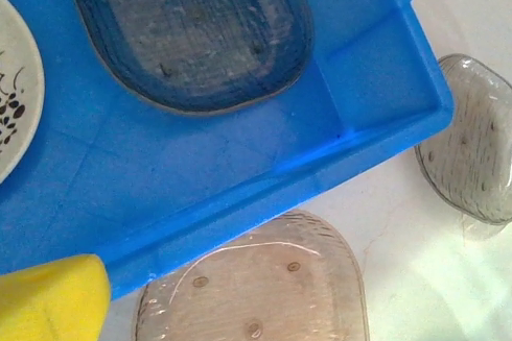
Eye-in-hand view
Rotating the image by a full turn, which half holds the blue bin seen at [132, 183], right or left? left
Could the gripper sweep through the whole right half of the photo and hit the part of the blue bin seen at [132, 183]? no
